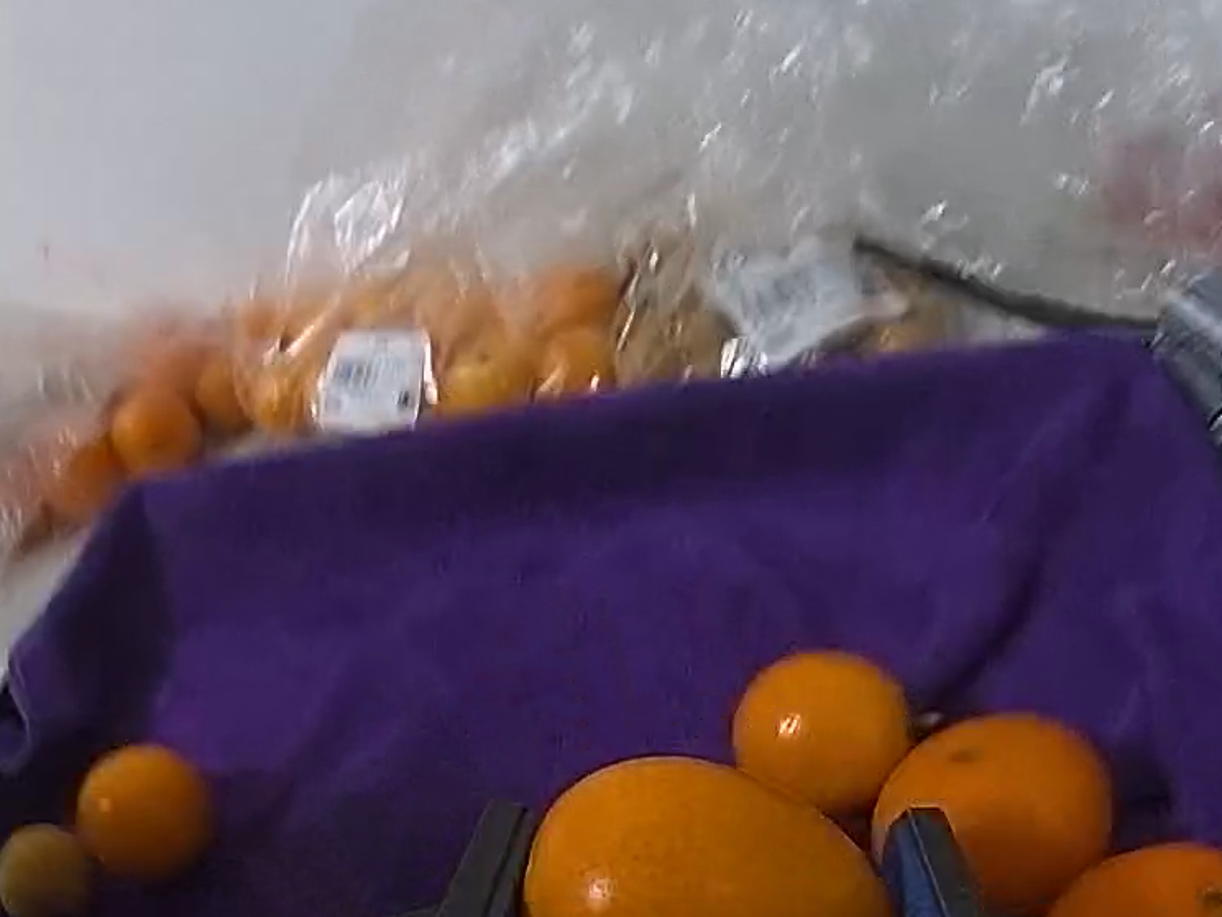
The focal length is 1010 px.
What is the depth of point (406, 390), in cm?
34.3
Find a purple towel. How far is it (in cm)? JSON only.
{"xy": [388, 633], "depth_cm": 27.1}
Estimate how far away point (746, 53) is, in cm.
33.3
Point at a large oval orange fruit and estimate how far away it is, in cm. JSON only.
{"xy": [690, 899], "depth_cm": 9.7}
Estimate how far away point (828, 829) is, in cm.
10.7
